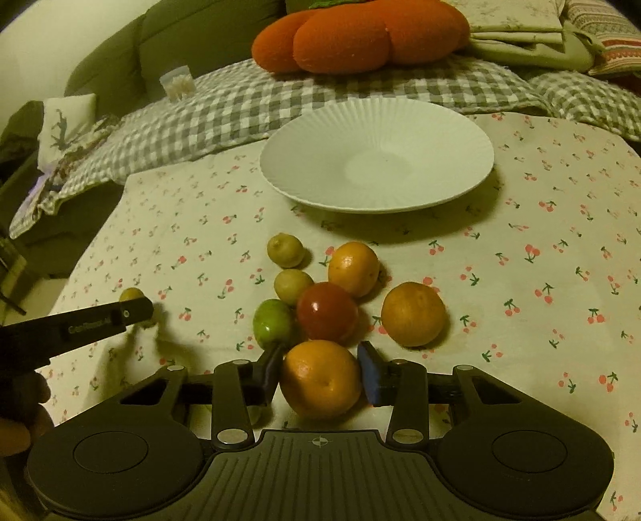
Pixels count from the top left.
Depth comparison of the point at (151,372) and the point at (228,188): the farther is the point at (228,188).
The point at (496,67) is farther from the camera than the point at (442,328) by 164 millimetres.
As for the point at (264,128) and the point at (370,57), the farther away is the point at (264,128).
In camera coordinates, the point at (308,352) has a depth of 122 millimetres.
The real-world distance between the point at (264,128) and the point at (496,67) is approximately 379 millimetres.
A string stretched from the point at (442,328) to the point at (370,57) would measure 326 millimetres.
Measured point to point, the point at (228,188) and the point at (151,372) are 217 millimetres apart.
